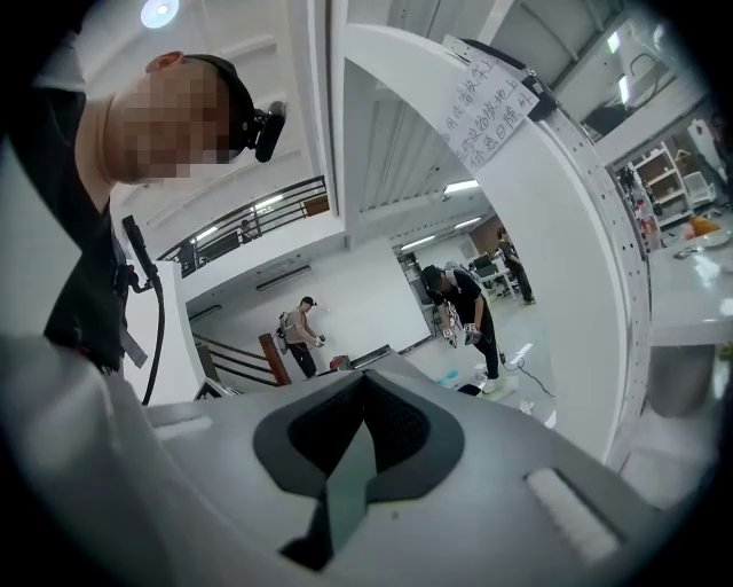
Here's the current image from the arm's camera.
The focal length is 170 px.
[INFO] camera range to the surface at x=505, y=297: 390.5 cm.
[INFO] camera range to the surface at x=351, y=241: 351.0 cm.
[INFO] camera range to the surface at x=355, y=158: 151.2 cm.
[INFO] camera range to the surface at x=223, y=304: 330.5 cm.
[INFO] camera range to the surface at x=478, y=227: 526.3 cm.
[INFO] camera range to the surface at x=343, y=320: 369.0 cm.
